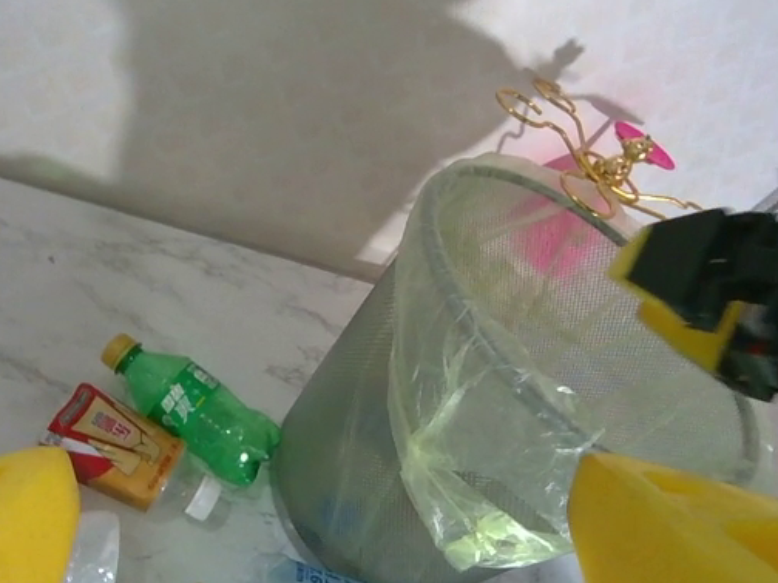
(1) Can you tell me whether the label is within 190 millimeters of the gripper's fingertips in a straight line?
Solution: no
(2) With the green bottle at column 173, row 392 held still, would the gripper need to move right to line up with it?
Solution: no
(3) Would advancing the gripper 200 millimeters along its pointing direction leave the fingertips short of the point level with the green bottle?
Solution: yes
